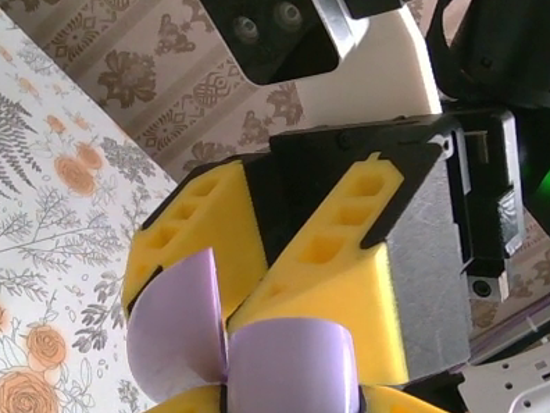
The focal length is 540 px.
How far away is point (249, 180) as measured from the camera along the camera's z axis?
0.181m

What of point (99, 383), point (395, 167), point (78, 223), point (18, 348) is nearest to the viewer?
point (395, 167)

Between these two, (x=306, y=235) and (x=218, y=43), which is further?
(x=218, y=43)

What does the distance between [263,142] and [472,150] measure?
0.510 metres

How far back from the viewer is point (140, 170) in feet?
1.843

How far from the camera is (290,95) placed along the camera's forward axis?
2.086 ft

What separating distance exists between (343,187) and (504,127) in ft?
0.174

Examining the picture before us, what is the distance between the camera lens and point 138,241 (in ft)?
0.558

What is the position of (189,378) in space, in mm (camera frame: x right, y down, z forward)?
(-15, 30, 94)

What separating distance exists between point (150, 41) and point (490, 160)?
52.1 centimetres

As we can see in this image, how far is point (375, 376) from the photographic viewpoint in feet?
0.391

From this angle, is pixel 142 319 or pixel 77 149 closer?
pixel 142 319

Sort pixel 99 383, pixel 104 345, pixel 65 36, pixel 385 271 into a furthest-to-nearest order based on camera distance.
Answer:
pixel 65 36 → pixel 104 345 → pixel 99 383 → pixel 385 271

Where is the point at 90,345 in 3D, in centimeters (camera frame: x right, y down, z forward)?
(-12.1, 9.2, 35.5)

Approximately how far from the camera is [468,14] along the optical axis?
8.62 inches

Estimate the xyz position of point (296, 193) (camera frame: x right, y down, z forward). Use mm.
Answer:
(8, -4, 194)

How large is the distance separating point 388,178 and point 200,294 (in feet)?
0.212

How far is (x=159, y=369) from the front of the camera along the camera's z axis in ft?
0.320

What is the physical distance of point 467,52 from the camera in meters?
0.218

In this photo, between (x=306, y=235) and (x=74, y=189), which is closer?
(x=306, y=235)

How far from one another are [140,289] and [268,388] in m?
0.078

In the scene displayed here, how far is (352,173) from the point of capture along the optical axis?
0.479 feet

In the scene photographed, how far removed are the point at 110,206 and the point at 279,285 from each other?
382 mm
